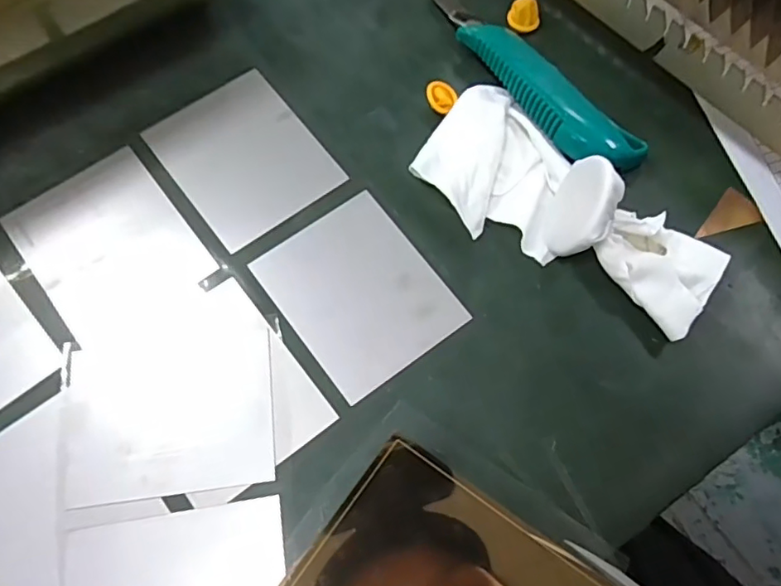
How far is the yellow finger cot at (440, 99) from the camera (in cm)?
33.4
